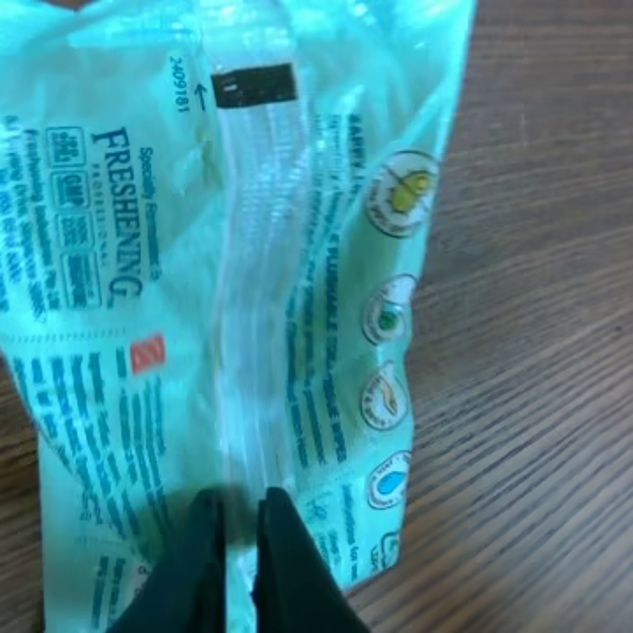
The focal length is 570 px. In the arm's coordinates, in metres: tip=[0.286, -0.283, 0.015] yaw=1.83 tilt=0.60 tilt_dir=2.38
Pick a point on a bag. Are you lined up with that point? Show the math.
Bag: at (178, 150)
Spot straight below the gripper: (202, 489)
Offset right in the picture ≈ -0.001 m
Offset up in the picture ≈ 0.061 m
Picture right, in the arm's axes = (cos(yaw), sin(yaw)) = (cos(1.83), sin(1.83)) = (-0.256, 0.967)
Picture up, in the arm's axes = (-sin(yaw), cos(yaw)) = (-0.967, -0.256)
Move = offset right * picture right + offset up * picture up = -0.001 * (-0.256, 0.967) + 0.061 * (-0.967, -0.256) = (-0.059, -0.017) m
Goal = tip + move = (0.286, -0.283) + (-0.059, -0.017) = (0.227, -0.300) m
Distance to move = sqrt((-0.059)^2 + (-0.017)^2) = 0.061 m
Lined up (within 0.02 m)? 0.061 >= 0.02, so no
